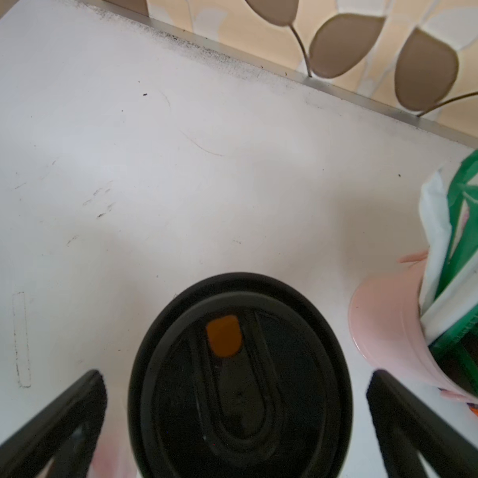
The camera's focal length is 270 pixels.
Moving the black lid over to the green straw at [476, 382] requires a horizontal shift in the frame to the right.
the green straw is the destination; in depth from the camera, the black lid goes farther
